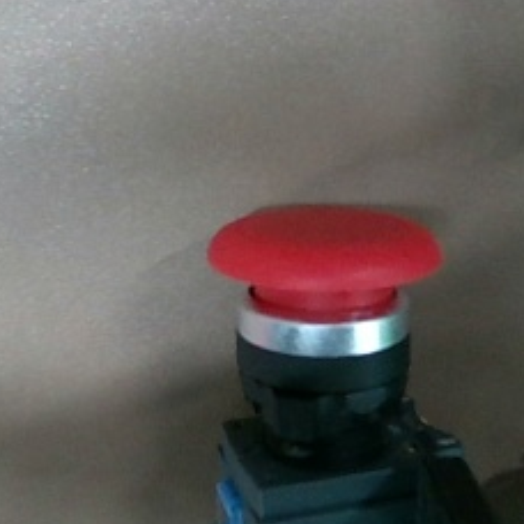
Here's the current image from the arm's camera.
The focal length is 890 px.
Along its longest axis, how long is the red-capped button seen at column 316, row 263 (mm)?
39 millimetres
